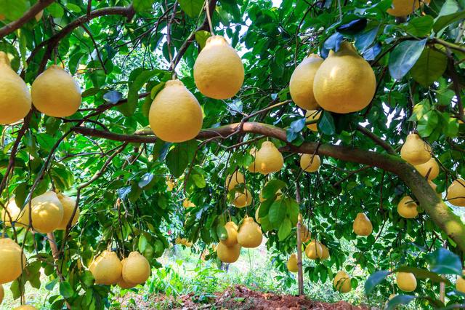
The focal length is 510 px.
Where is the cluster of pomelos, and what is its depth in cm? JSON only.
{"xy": [120, 269], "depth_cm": 239.0}
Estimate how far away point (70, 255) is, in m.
2.469
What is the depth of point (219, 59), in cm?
135.8
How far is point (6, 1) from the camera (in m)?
1.203
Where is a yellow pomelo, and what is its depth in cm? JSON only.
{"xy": [344, 81], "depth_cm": 136.7}
